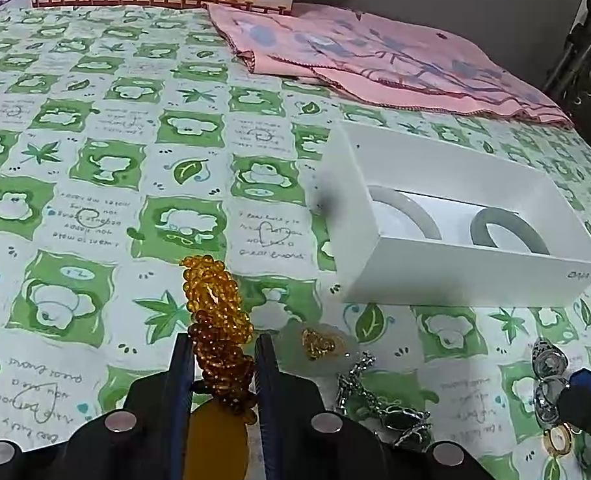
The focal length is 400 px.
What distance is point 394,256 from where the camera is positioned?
6.65 inches

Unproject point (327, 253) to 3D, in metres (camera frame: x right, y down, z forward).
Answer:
(0.017, 0.007, 0.209)

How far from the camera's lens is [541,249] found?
0.258 m

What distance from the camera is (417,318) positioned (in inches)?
7.67

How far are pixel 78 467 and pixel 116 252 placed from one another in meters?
0.130

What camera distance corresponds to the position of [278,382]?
93 mm

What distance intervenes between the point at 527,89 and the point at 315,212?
577 millimetres

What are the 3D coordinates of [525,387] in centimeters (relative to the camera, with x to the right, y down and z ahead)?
(12.8, 7.7, 18.1)

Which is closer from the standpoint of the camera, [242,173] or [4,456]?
[4,456]

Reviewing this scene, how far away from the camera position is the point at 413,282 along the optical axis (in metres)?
0.184

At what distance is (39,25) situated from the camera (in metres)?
0.353

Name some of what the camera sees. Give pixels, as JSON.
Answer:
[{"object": "amber bead strand", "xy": [216, 317]}]

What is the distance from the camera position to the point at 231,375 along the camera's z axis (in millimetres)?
112

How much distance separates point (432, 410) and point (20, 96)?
0.342 metres

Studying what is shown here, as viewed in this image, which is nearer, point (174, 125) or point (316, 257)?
point (316, 257)

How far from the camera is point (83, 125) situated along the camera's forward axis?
0.762 feet

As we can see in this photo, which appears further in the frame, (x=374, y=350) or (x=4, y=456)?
(x=374, y=350)

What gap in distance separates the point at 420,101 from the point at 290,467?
0.383m
